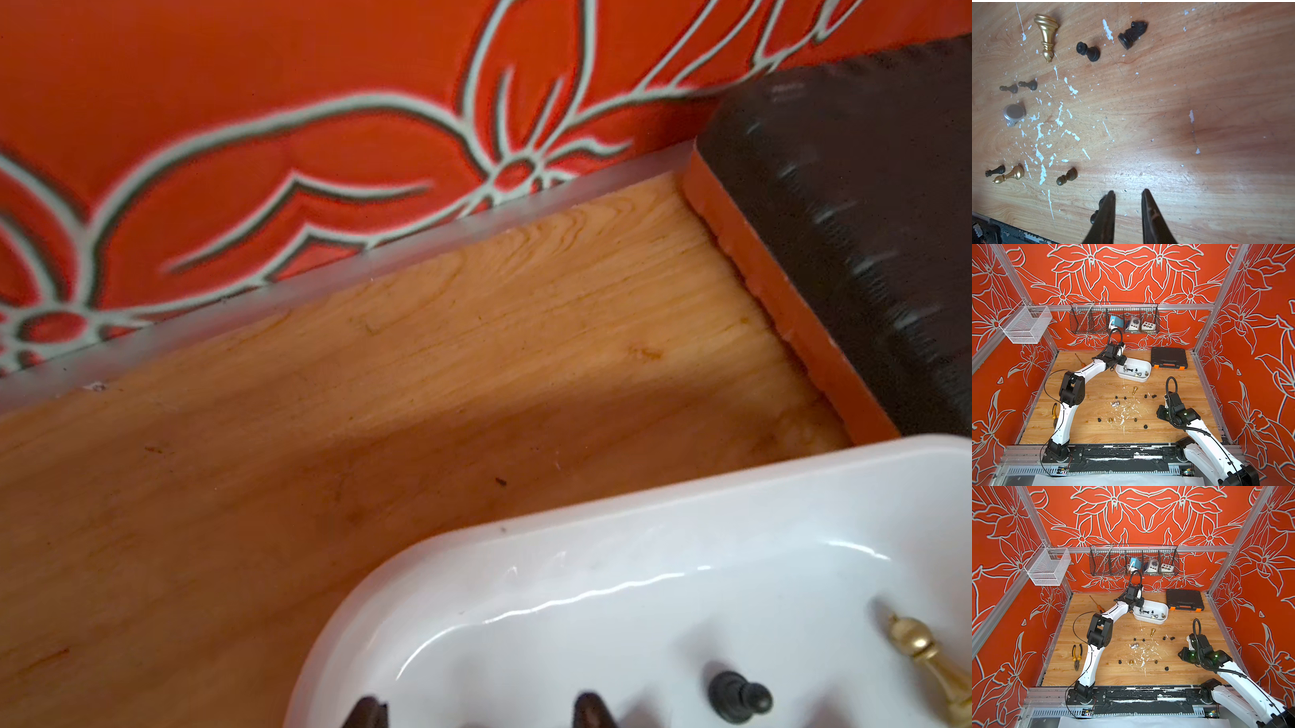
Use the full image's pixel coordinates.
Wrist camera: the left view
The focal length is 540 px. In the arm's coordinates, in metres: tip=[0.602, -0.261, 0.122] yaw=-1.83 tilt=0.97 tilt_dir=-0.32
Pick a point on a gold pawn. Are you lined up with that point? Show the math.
Gold pawn: pixel (960, 692)
Where the gripper would land if lowered vertically: (453, 724)
Gap right in the picture: about 0.175 m
Gap up in the picture: about 0.007 m
Picture right, in the arm's axes = (cos(yaw), sin(yaw)) = (cos(-1.83), sin(-1.83)) = (-0.256, -0.967)
Picture up, in the arm's axes = (-sin(yaw), cos(yaw)) = (0.967, -0.256)
Move = gap right * picture right + gap up * picture up = 0.175 * (-0.256, -0.967) + 0.007 * (0.967, -0.256) = (-0.038, -0.171) m
Goal = tip + move = (0.602, -0.261) + (-0.038, -0.171) = (0.564, -0.432) m
Distance to move = sqrt((-0.038)^2 + (-0.171)^2) = 0.175 m
Lined up (within 0.02 m)? 0.175 >= 0.02, so no
